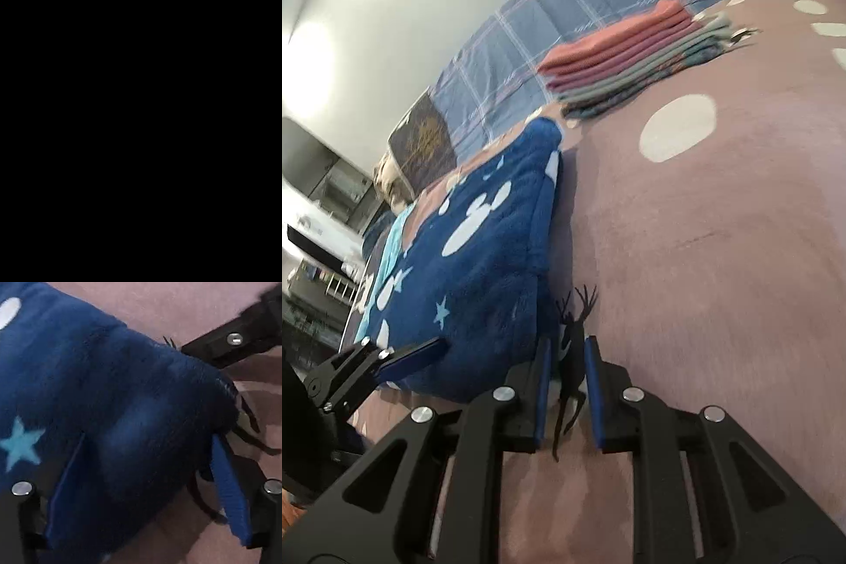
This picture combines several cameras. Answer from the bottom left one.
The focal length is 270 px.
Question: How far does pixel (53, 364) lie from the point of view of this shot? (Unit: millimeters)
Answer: 126 mm

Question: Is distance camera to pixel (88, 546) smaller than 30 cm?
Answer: yes

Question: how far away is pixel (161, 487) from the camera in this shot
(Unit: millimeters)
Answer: 115 mm

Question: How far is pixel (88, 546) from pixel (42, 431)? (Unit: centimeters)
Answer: 5.5 cm

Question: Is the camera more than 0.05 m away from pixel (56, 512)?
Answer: yes

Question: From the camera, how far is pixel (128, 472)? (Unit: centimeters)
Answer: 10.8 cm

